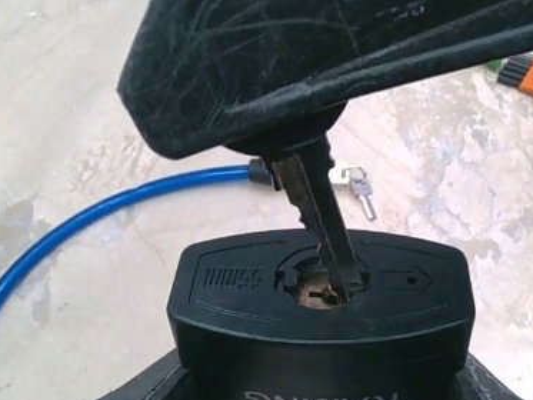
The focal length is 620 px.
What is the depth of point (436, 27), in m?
0.079
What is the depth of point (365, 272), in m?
0.117
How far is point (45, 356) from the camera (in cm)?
44.0
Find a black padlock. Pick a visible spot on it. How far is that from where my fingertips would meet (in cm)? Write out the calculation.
Where the fingertips would meet: pixel (326, 356), depth ≈ 14.8 cm
Black padlock: pixel (322, 375), depth ≈ 11.1 cm
Ahead = object depth − fingertip depth = 11.1 − 14.8 = -3.7 cm
Right of the fingertips ≈ 0.1 cm
Down from the fingertips ≈ -0.3 cm
Straight-line distance = √(ahead² + right² + down²) = √((-3.7)² + 0.1² + (-0.3)²) = 3.7 cm
